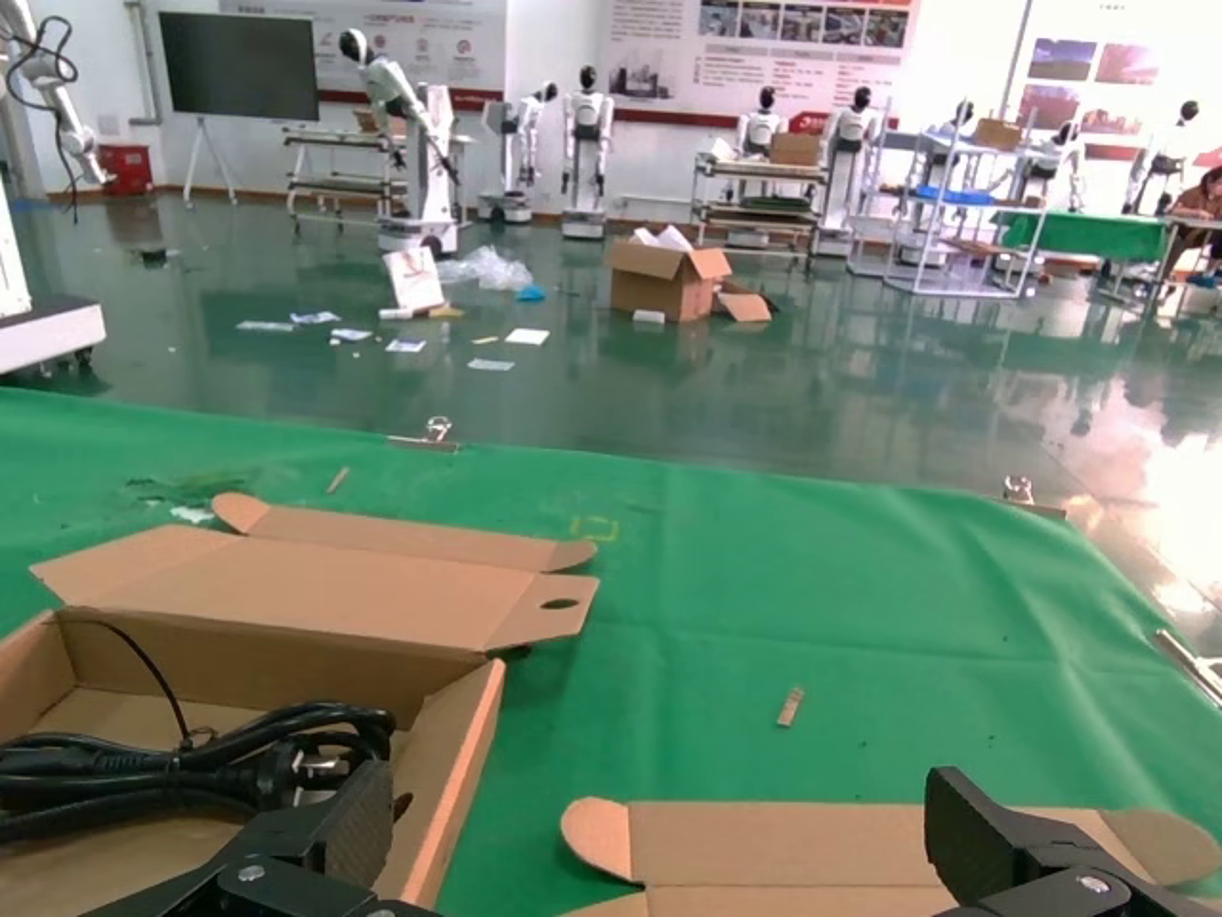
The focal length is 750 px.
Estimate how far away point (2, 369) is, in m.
2.52
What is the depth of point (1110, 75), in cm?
497.8
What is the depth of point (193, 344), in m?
3.34
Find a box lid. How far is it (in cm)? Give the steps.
Position in the image: (308, 572)
Opposite edges: (103, 544), (590, 601)
Apparent size = √((590 − 103)² + (601 − 544)²) = 490 px
Real size ≈ 32.2 cm
Depth = focal length × real size / apparent size = 750 × 32.2 / 490 = 49.3 cm
